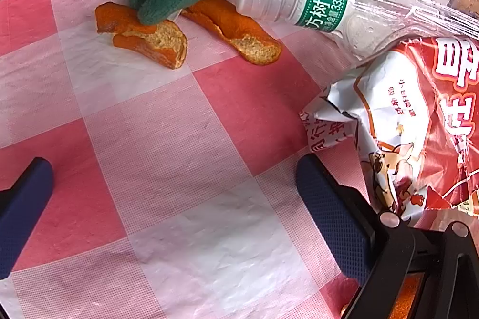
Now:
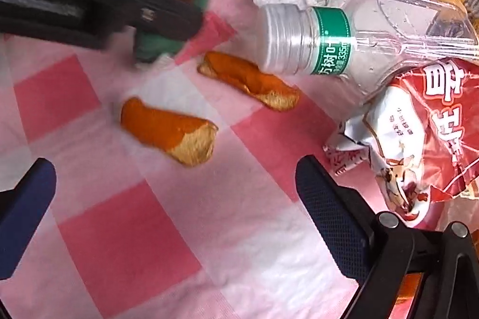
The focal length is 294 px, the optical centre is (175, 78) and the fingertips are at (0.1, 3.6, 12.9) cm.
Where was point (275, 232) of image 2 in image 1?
[224, 208]
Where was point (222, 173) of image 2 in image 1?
[171, 125]
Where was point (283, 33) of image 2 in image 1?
out of view
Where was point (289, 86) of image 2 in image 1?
[270, 37]
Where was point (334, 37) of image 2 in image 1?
out of view
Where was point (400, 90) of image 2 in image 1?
[405, 58]
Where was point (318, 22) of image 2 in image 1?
out of view
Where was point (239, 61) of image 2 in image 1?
[216, 0]
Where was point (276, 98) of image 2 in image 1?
[252, 46]
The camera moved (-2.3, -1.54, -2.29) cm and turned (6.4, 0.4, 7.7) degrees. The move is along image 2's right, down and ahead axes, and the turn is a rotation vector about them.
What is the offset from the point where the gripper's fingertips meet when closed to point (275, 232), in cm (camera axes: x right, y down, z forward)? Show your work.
Same point in image 1: (224, 208)
Lens distortion: too large to triangulate
Depth by eye ≈ 12.1 cm
Right of the camera ≈ 4.8 cm
Down from the camera ≈ 7.4 cm
From the fingertips = (right, down, depth) − fingertips = (4.8, 7.4, 12.1) − (0.1, 3.6, 12.9) = (4.7, 3.8, -0.8) cm
If I closed now, would that point be between the fingertips? no
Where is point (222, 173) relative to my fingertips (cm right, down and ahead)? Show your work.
Same point in image 1: (171, 125)
Lens distortion: small
Corrected for the turn = (171, 125) rotated by (-6.4, -0.4, -7.7) degrees = (178, 160)
Disparity in x = 178 − 222 = -44 px
Pixels from centre = 178 − 175 = 3 px
Depth = (focal length × move right − pixels from centre × move ahead) ÷ disparity = (294 × (-2.3) − 3 × (-2.29)) ÷ (-44) = (-676.2 − (-6.87)) ÷ (-44) = -669.33 ÷ (-44) = 15.2 cm
Right of the camera ≈ 2.5 cm
Down from the camera ≈ 5.1 cm
From the fingertips = (right, down, depth) − fingertips = (2.5, 5.1, 15.2) − (0.1, 3.6, 12.9) = (2.4, 1.5, 2.3) cm
If I closed now, would that point be between the fingertips? no
